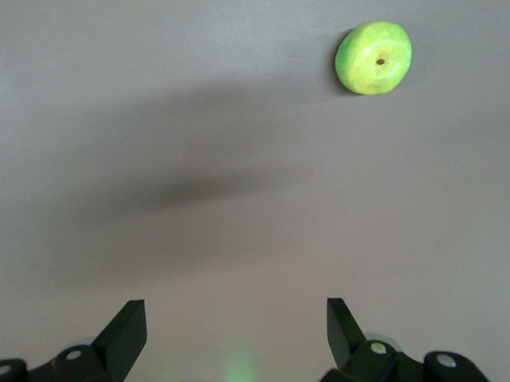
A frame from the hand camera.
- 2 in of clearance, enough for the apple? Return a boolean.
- False
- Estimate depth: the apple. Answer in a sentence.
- The range from the camera to the apple is 13.2 in.
